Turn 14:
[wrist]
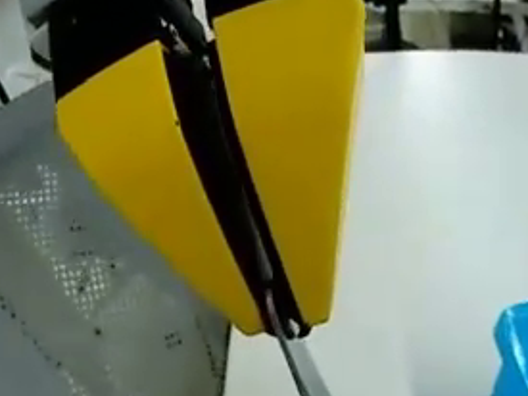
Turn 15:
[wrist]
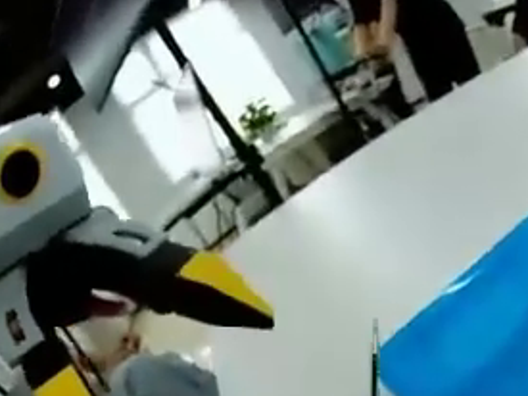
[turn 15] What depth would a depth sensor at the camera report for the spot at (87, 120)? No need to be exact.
approximately 4108 mm

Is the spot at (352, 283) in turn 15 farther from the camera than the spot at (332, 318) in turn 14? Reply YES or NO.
YES

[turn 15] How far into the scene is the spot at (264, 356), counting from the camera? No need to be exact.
approximately 342 mm

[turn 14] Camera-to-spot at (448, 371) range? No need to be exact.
approximately 158 mm

